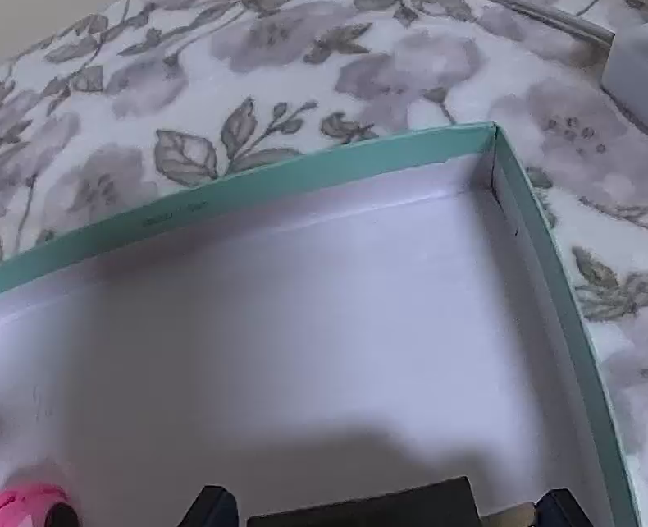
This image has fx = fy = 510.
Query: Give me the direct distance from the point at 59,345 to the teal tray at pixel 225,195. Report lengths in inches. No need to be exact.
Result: Approximately 4 inches.
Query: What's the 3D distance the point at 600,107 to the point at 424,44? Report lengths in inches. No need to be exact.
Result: Approximately 3 inches.
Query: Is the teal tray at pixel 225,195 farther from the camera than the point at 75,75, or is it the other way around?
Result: The point at 75,75.
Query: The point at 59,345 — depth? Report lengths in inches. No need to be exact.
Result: Approximately 7 inches.
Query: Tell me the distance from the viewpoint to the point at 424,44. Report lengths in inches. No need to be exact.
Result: Approximately 9 inches.
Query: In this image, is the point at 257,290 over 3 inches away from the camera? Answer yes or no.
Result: Yes.
